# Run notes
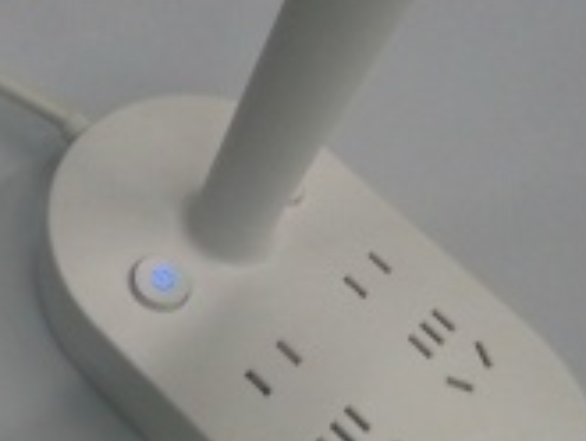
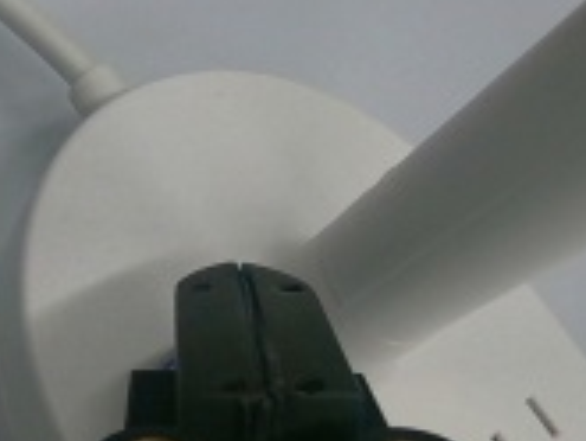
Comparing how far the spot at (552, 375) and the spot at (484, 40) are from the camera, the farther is the spot at (484, 40).
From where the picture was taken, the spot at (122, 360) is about 10 cm away.
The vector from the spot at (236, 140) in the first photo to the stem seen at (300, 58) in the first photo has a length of 3 cm.
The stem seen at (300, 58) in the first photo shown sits 16 cm from the camera.
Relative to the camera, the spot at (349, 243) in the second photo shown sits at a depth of 10 cm.
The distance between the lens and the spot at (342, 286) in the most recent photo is 10 cm.
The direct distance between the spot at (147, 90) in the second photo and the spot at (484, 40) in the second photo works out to 16 cm.
